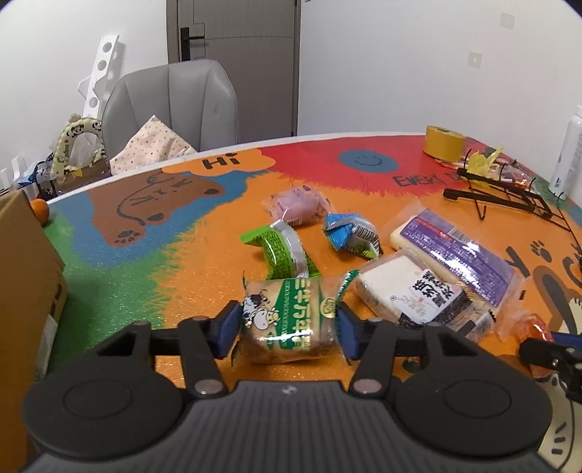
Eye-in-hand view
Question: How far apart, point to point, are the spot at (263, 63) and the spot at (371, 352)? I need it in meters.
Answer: 1.873 meters.

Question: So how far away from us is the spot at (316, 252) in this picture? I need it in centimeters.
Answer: 22.3 centimeters.

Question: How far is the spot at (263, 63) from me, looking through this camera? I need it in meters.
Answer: 1.494 meters.

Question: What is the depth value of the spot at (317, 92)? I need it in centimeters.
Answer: 147.9 centimeters.

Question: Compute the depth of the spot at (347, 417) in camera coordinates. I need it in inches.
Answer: 1.9 inches.

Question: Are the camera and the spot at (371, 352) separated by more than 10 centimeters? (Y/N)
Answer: N.

